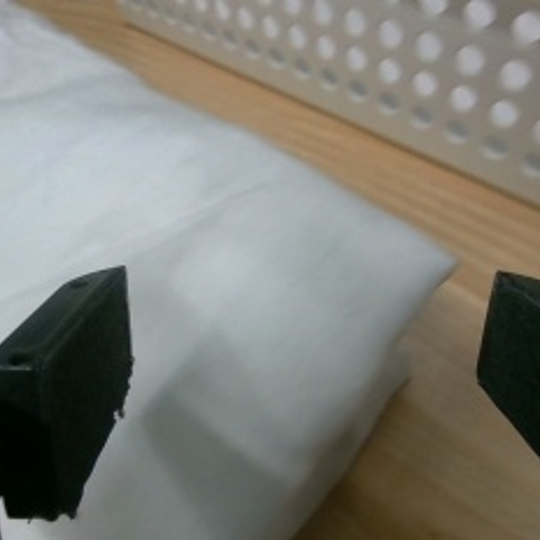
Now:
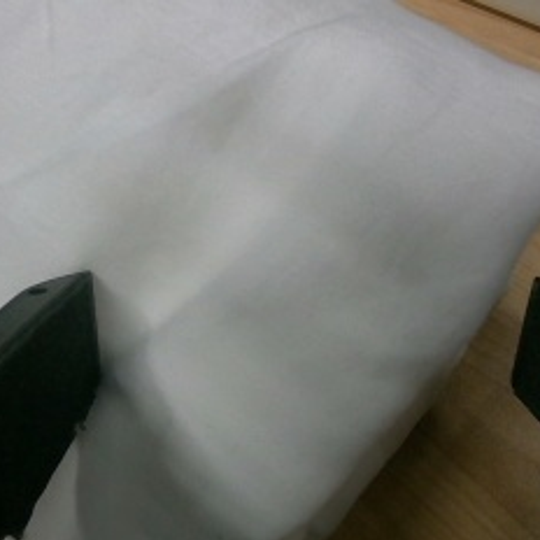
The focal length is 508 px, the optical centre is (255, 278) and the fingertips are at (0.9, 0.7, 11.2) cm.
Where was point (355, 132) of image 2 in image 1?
[274, 269]
